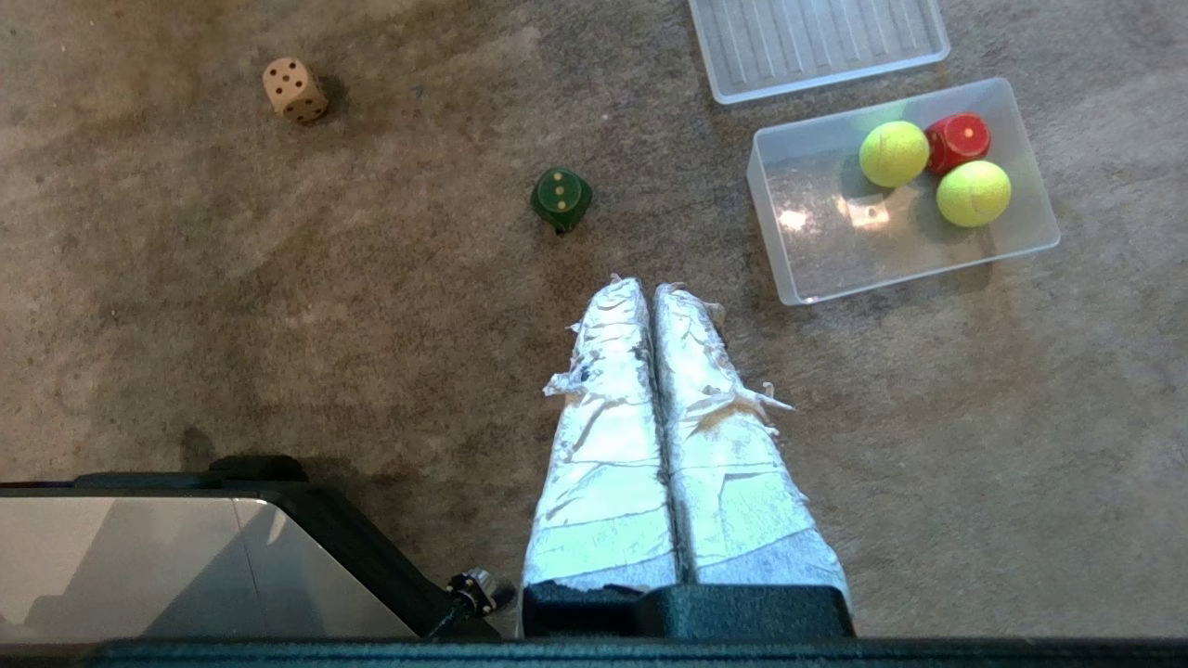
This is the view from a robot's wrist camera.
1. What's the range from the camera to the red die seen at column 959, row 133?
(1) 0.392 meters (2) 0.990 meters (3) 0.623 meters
3
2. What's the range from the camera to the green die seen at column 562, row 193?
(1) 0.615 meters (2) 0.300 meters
1
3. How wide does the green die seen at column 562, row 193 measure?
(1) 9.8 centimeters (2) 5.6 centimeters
2
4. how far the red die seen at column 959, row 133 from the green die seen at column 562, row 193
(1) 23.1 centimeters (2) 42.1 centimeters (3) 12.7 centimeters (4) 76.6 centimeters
2
